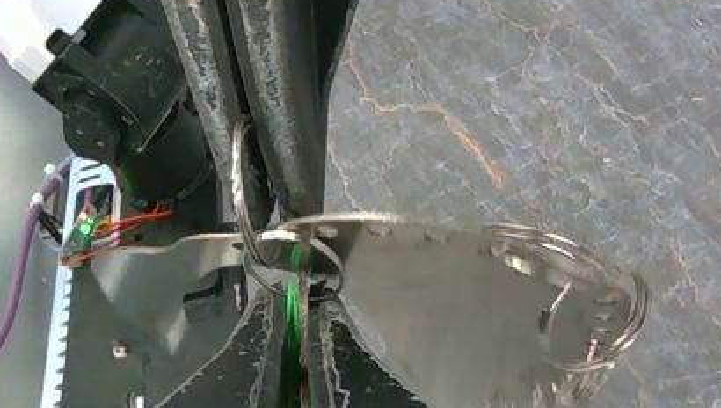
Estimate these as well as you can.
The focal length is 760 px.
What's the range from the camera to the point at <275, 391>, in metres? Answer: about 0.09 m
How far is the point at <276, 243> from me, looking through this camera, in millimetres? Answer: about 128 mm
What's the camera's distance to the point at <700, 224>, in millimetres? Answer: about 436 mm
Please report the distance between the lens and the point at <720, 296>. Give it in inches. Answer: about 16 in
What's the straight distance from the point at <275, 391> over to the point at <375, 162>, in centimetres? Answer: about 41 cm
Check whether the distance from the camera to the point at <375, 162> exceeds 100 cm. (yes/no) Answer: no
